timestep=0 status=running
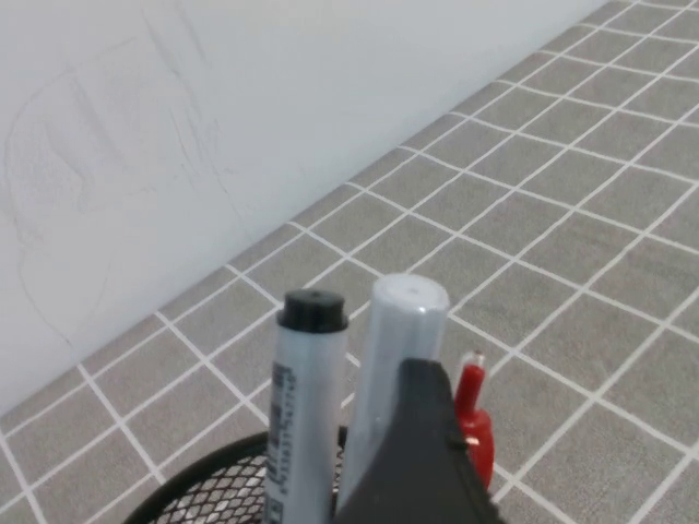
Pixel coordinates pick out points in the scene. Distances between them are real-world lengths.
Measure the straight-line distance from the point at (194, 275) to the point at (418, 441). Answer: around 31.2 cm
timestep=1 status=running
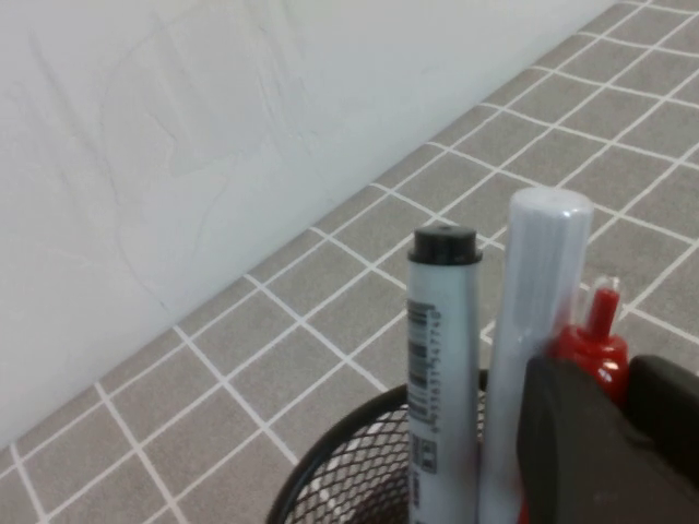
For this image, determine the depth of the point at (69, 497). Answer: around 29.7 cm
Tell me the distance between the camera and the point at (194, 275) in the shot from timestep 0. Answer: around 38.1 cm
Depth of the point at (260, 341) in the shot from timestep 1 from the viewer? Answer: around 32.9 cm
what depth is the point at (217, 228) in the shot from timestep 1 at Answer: around 35.5 cm
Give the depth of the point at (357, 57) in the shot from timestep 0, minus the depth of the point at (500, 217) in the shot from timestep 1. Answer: 5.3 cm
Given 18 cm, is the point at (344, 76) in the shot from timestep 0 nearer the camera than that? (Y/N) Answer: N
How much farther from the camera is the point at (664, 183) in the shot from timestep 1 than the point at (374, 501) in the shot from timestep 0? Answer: 25.5 cm
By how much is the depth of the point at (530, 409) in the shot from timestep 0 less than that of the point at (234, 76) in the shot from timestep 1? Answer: 6.3 cm
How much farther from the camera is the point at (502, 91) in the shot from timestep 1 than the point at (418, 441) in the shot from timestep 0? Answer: 34.4 cm
